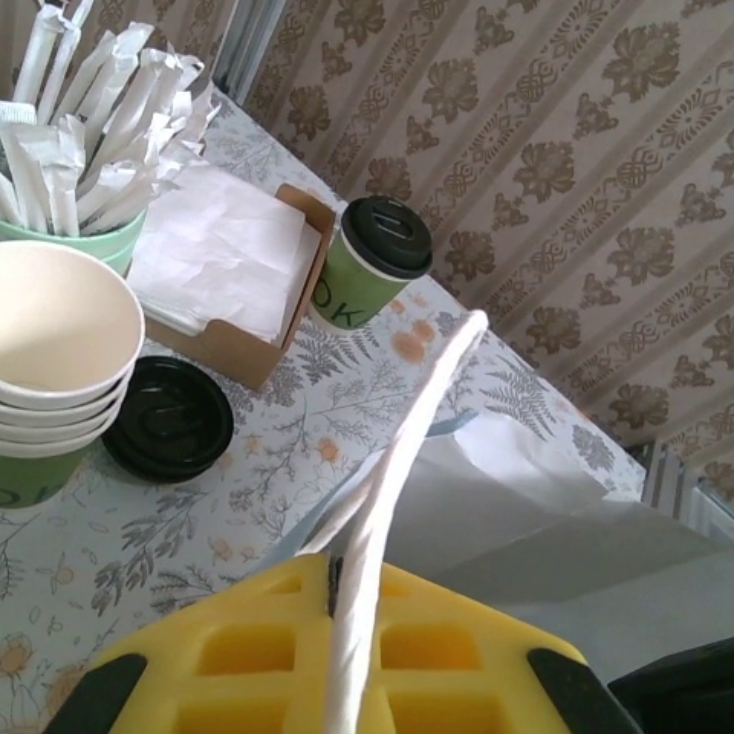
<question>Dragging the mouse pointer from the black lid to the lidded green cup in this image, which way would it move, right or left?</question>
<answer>Right</answer>
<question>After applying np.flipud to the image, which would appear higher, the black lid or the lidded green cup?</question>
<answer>The black lid</answer>
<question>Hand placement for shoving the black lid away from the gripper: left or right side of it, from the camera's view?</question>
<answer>Right</answer>
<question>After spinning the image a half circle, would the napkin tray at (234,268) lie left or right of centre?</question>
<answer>Right</answer>
